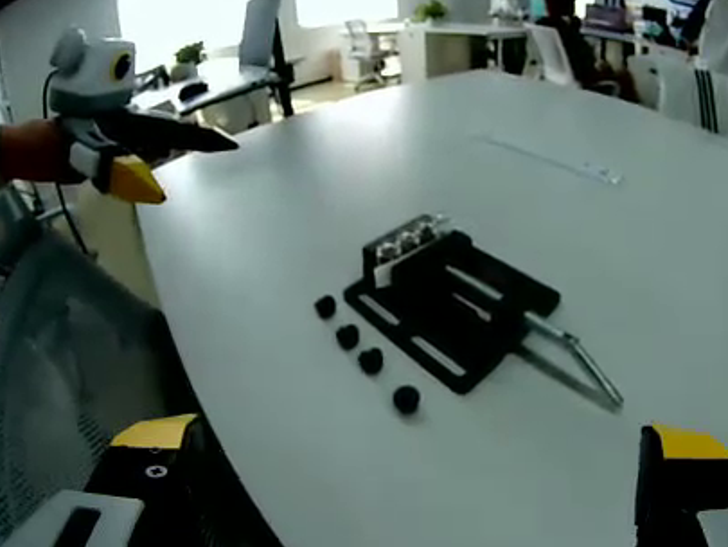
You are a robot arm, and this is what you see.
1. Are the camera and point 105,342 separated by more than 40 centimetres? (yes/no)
no
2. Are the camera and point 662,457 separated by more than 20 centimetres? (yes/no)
no
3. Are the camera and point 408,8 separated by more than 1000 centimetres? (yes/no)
no
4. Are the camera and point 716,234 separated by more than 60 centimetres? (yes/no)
no
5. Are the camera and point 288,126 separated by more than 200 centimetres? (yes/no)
no
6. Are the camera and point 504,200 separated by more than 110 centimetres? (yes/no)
no
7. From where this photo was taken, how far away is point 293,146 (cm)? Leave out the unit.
69.9
